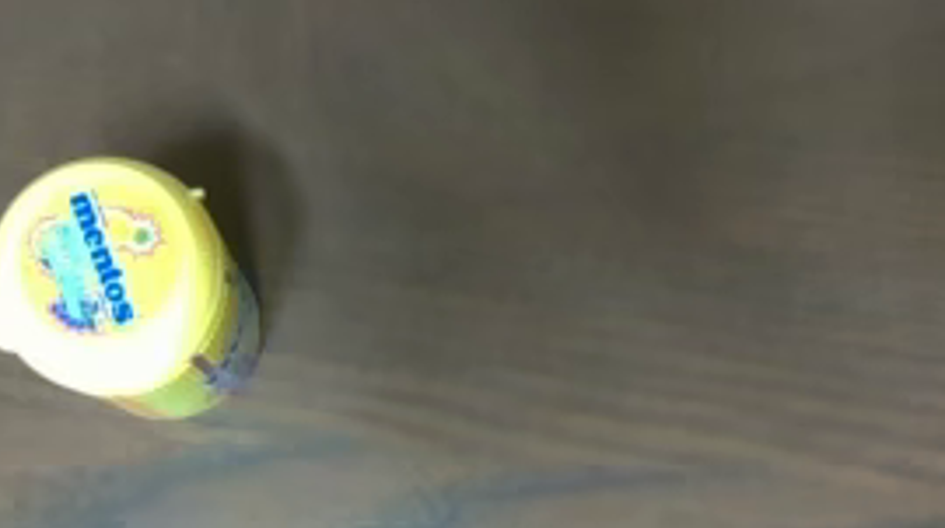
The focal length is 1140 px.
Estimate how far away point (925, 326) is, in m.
0.345
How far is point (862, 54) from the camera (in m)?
0.354
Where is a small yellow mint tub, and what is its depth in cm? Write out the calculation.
Location: (113, 288)
Edges: (79, 389), (181, 186)
Size in the image = sqrt((181 - 79)^2 + (389 - 186)^2) = 227 px
Real size: about 5.3 cm
Depth = focal length * real size / size in the image = 1140 * 5.3 / 227 = 26.6 cm
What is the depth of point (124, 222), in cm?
26.3
